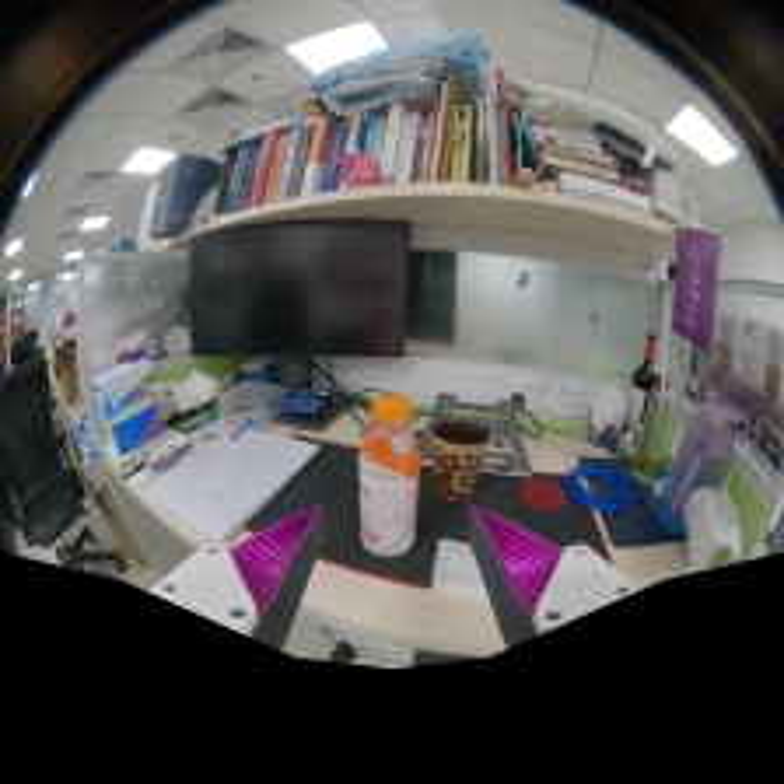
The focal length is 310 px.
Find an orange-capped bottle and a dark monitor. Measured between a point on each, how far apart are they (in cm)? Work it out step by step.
Orange-capped bottle: pixel (390, 460), depth ≈ 28.9 cm
Dark monitor: pixel (330, 288), depth ≈ 64.7 cm
Gap in the image plane ≈ 32.4 cm
Depth gap = 64.7 - 28.9 = 35.8 cm
Straight-line distance = √(gap in the image plane² + depth gap²) = √(32.4² + 35.8²) = 48.3 cm
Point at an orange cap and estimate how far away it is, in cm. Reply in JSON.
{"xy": [390, 411], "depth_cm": 28.8}
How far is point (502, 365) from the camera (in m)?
0.688
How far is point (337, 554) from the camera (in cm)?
32.9
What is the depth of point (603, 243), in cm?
49.7
